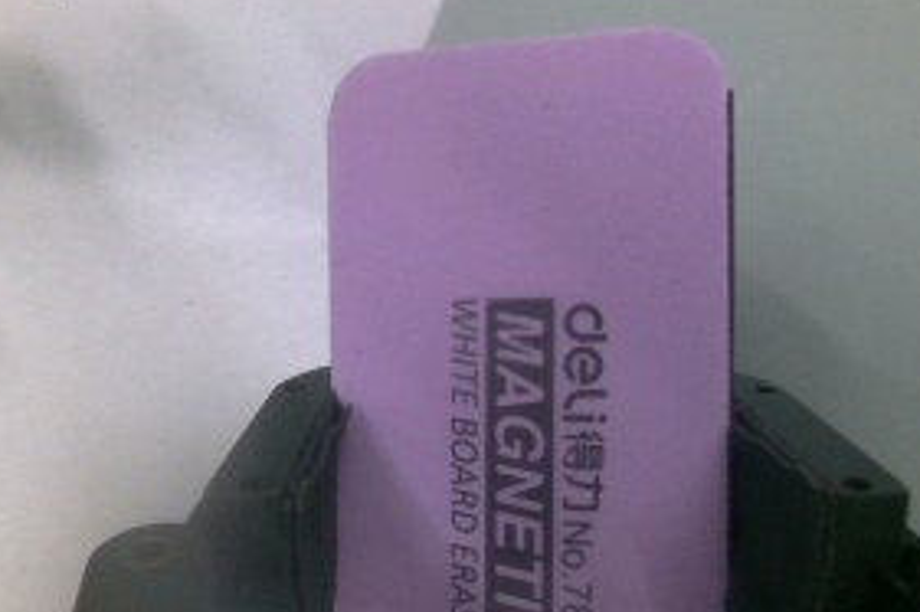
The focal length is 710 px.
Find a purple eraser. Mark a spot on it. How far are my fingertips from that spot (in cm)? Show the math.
Where the fingertips would meet: pixel (513, 417), depth ≈ 11.2 cm
Purple eraser: pixel (528, 175), depth ≈ 8.0 cm
Forward = object depth - fingertip depth = 8.0 - 11.2 = -3.2 cm
Right of the fingertips ≈ -0.1 cm
Down from the fingertips ≈ -2.9 cm
Total distance = √(forward² + right² + down²) = √((-3.2)² + (-0.1)² + (-2.9)²) = 4.3 cm
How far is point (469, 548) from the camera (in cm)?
7.8
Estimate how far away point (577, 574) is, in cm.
7.6
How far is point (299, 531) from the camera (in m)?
0.07
